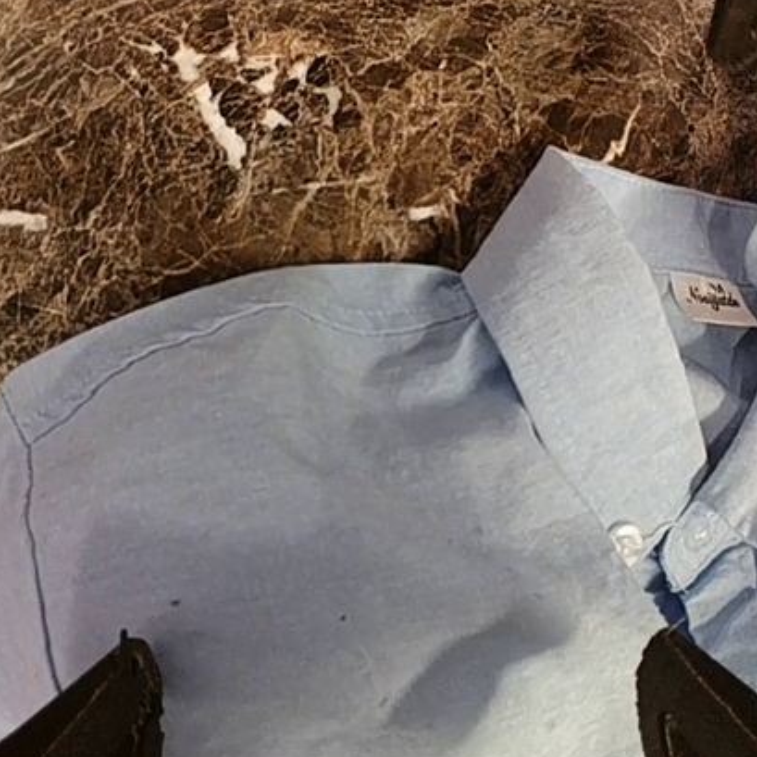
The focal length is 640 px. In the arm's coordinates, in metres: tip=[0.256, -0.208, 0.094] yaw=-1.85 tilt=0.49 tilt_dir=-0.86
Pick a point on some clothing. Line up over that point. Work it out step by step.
Clothing: at (397, 508)
Spot straight below the gripper: (391, 656)
Error right in the picture: about 0.007 m
Error up in the picture: about 0.021 m
Picture right, in the arm's axes = (cos(yaw), sin(yaw)) = (cos(-1.85), sin(-1.85)) = (-0.276, -0.961)
Picture up, in the arm's axes = (-sin(yaw), cos(yaw)) = (0.961, -0.276)
Move = error right * picture right + error up * picture up = 0.007 * (-0.276, -0.961) + 0.021 * (0.961, -0.276) = (0.018, -0.013) m
Target = tip + move = (0.256, -0.208) + (0.018, -0.013) = (0.274, -0.221) m
Distance to move = sqrt(0.018^2 + (-0.013)^2) = 0.022 m
Already lined up (within 0.02 m)? 0.022 >= 0.02, so no
